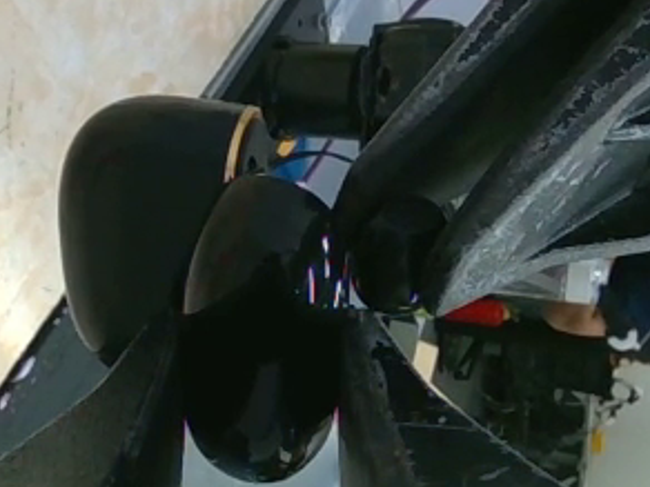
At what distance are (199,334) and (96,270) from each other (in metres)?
0.03

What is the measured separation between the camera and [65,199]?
0.15 m

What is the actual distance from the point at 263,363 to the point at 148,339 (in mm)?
17

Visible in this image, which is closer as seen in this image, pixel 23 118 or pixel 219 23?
pixel 23 118

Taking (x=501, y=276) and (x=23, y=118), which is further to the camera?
(x=23, y=118)

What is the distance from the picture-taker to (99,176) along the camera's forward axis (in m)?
0.14

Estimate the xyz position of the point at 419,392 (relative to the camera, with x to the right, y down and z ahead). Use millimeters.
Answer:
(11, 17, 114)

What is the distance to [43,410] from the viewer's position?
1.429 feet

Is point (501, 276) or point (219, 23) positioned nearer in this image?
point (501, 276)

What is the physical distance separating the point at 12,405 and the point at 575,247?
1.036ft

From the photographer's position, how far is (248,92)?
0.60 m

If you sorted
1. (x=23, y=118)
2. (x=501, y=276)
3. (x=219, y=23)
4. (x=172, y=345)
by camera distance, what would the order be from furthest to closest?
(x=219, y=23) > (x=23, y=118) > (x=501, y=276) > (x=172, y=345)

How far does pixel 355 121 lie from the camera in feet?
1.98

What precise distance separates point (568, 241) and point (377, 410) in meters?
0.07

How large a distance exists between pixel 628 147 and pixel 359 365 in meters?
0.07

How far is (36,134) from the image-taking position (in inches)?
16.02

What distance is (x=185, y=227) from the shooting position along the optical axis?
0.14 metres

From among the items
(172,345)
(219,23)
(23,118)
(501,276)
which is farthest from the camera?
(219,23)

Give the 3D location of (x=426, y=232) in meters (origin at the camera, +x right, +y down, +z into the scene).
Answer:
(0.014, -0.002, 0.136)

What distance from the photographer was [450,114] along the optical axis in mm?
138

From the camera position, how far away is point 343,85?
0.60m

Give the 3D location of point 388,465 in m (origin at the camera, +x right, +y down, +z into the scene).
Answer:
(0.006, 0.021, 0.092)

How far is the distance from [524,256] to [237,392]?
0.182ft
